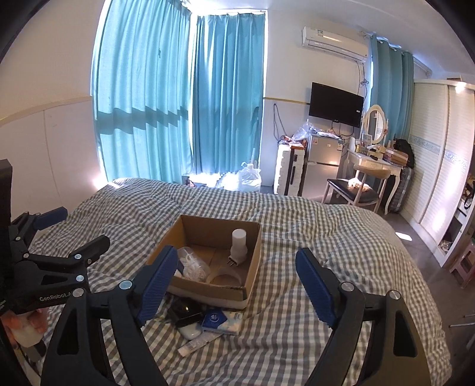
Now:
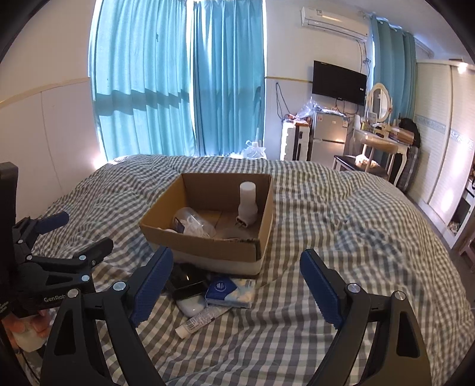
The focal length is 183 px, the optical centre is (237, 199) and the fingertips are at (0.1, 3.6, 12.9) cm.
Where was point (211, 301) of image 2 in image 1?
[206, 329]
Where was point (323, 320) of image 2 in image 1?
[292, 349]
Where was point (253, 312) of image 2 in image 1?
[240, 338]
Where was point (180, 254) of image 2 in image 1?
[182, 291]
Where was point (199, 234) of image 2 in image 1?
[196, 273]
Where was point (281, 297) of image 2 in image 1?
[262, 328]
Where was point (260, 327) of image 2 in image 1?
[245, 350]
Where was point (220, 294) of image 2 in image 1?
[213, 324]
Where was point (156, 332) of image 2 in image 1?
[163, 351]
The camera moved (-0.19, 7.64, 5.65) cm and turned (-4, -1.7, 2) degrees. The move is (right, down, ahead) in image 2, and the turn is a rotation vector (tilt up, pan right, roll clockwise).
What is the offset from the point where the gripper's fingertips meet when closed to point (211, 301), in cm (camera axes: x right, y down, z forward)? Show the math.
In image 1: (206, 329)
Lens distortion: too large to triangulate
Depth ≈ 25.7 cm
Right of the camera ≈ -4.1 cm
Down from the camera ≈ 16.2 cm
From the fingertips = (right, down, depth) − fingertips = (-4.1, 16.2, 25.7) − (0.1, 3.6, 12.9) = (-4.2, 12.6, 12.8) cm
Between the fingers? no
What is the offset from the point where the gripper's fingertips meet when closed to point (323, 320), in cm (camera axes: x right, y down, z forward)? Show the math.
In image 1: (292, 349)
Lens distortion: large, but it mostly cancels out here
Corrected for the turn = (292, 349) rotated by (4, 1.7, -2) degrees = (300, 328)
Parallax in x = 300 − 323 = -23 px
Pixels from centre = 300 − 237 = 63 px
Depth = (focal length × move right − pixels from centre × move ahead) / parallax = (183 × (-0.19) − 63 × 5.65) / (-23) = (-34.77 − 355.95) / (-23) = -390.72 / (-23) = 17.0 cm
Right of the camera ≈ 10.5 cm
Down from the camera ≈ 14.8 cm
From the fingertips = (right, down, depth) − fingertips = (10.5, 14.8, 17.0) − (0.1, 3.6, 12.9) = (10.4, 11.2, 4.1) cm
Between the fingers? no
